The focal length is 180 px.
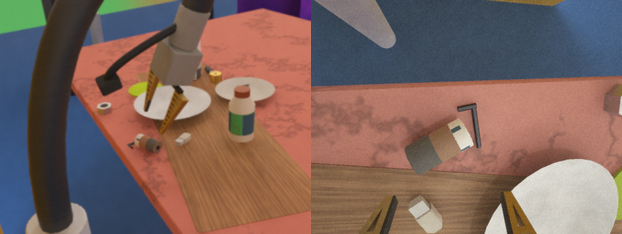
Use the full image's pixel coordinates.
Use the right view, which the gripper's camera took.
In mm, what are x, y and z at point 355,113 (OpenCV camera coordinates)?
(-86, -3, 138)

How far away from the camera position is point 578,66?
1145 millimetres

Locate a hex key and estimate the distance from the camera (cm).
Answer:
(474, 120), 16.2 cm

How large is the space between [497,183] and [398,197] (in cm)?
9.8

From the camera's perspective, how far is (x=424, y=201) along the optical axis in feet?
0.531

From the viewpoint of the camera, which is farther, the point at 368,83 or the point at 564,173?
the point at 368,83

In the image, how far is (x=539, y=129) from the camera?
18.9cm

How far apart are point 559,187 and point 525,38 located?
978 mm

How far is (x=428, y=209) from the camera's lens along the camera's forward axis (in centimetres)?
16.2

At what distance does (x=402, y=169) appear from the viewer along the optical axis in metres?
0.158

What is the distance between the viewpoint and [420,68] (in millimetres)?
897

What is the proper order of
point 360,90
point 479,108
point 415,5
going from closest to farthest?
point 360,90 < point 479,108 < point 415,5

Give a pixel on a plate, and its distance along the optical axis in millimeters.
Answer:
(565, 200), 218 millimeters

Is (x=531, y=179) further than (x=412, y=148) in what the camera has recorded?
Yes

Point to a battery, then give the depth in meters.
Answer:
[438, 147], 0.136 meters

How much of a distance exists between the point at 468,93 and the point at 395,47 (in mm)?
823

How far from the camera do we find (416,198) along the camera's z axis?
0.164 meters

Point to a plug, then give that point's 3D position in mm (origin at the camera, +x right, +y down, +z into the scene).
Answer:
[426, 214], at (-36, 87, 160)

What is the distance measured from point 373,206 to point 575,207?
0.233 metres

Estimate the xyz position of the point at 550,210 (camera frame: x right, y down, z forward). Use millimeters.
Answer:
(100, 112, 215)

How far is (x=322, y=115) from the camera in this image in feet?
0.436
